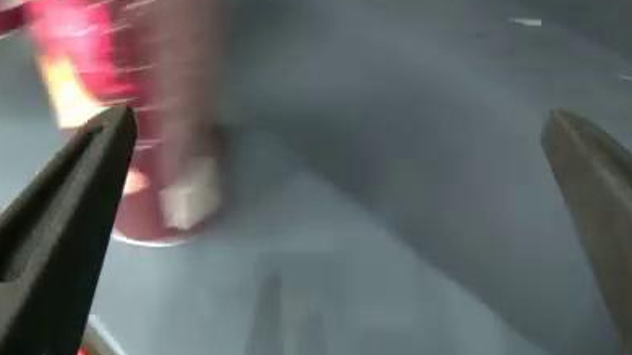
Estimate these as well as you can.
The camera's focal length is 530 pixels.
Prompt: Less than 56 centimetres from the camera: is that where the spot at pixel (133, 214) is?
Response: yes

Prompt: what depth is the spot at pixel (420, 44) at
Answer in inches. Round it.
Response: The spot at pixel (420, 44) sits about 16 inches away.

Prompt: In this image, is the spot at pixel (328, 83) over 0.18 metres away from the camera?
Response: yes

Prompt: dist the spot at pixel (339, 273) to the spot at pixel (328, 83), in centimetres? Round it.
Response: ~14 centimetres

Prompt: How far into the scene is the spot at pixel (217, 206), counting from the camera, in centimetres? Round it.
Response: Roughly 29 centimetres.

